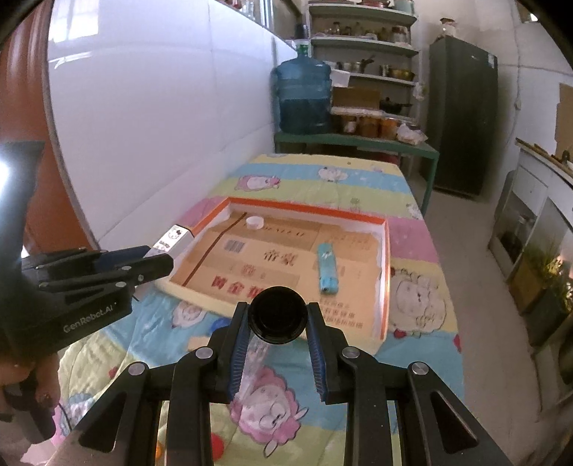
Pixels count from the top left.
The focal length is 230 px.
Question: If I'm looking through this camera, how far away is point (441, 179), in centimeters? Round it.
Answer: Roughly 171 cm from the viewpoint.

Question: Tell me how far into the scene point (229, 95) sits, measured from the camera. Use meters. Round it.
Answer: The depth is 0.59 m.

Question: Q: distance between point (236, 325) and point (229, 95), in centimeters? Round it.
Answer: roughly 70 cm

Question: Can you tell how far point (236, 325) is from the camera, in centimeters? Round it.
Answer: Looks like 9 cm.

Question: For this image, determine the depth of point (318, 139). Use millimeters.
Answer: 1024 mm.

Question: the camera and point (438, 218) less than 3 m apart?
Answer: Yes.

